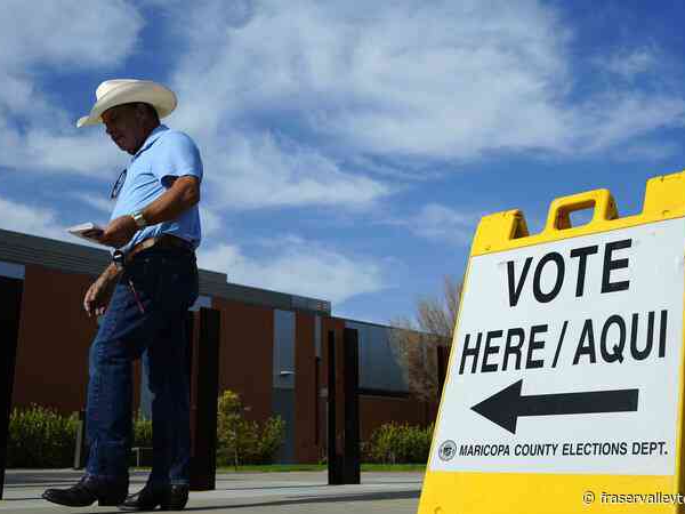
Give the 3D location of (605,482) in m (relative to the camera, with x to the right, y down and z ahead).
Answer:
(0.78, 0.67, 2.40)

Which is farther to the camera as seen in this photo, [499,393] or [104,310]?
[104,310]

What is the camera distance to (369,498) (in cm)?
505

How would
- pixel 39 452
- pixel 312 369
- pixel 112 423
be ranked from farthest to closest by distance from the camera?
1. pixel 312 369
2. pixel 39 452
3. pixel 112 423

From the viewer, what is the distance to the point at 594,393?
8.44 ft

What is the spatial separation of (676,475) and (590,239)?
36.4 inches

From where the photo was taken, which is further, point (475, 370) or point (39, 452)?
point (39, 452)

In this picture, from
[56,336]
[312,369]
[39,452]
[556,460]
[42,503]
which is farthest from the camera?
[312,369]

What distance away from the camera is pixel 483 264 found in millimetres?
3189

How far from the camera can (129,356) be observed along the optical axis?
389 cm

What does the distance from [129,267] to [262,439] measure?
983 inches

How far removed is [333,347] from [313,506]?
4655 mm

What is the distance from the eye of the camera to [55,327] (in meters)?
28.2

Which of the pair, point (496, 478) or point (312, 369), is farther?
point (312, 369)

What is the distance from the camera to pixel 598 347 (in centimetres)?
264

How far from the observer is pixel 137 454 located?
2314 centimetres

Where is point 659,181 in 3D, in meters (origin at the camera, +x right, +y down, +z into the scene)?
(1.10, -0.26, 2.82)

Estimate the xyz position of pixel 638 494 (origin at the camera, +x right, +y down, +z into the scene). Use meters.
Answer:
(0.85, 0.68, 2.31)

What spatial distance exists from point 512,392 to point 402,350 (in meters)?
38.6

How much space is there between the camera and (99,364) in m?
3.85

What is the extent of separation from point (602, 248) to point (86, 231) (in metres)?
2.20

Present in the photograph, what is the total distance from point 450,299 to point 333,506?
3830 centimetres

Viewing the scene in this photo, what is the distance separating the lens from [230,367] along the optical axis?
34.0 meters
